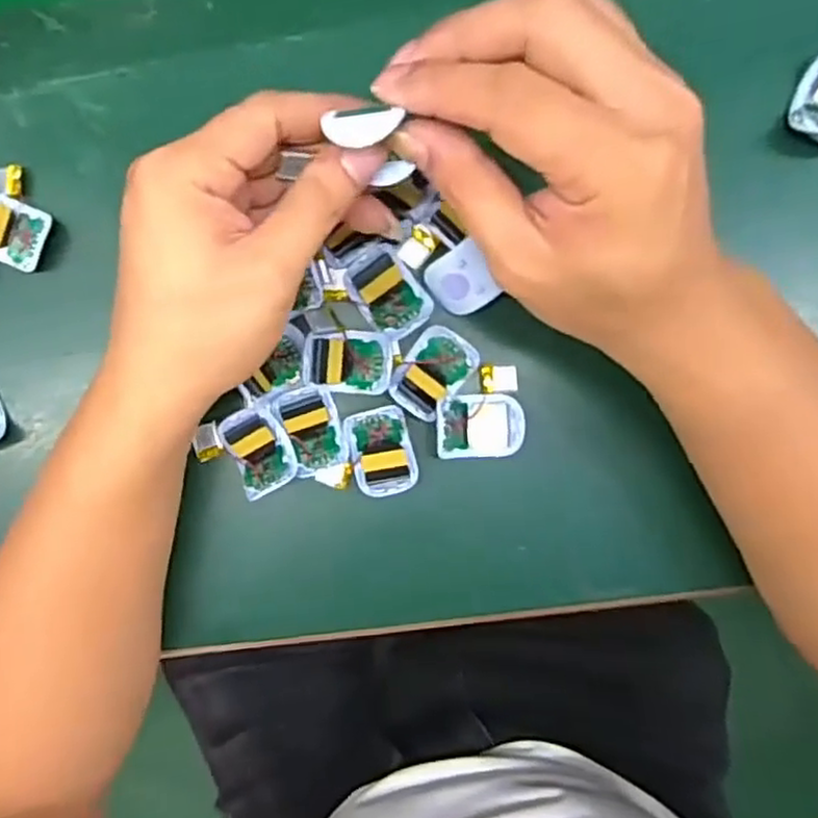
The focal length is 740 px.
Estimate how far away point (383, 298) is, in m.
0.351
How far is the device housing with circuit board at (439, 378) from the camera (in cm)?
35.3
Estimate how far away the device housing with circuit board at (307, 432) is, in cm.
36.5
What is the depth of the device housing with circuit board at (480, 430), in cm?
35.5
